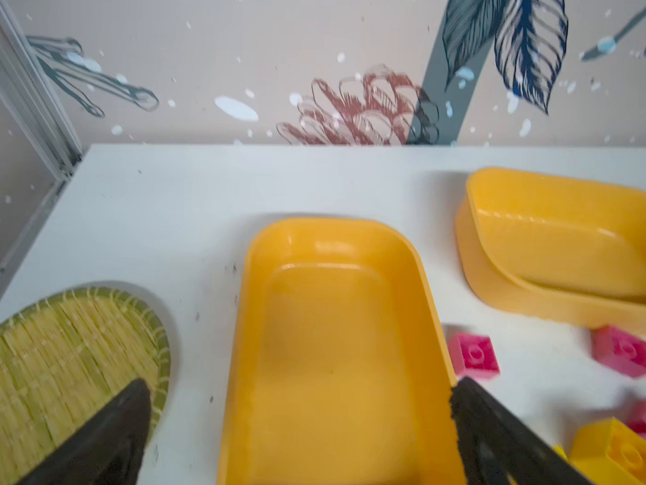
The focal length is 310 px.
Would you say the woven plate at (43,365) is less than 700 millimeters from the gripper's fingertips?
Yes

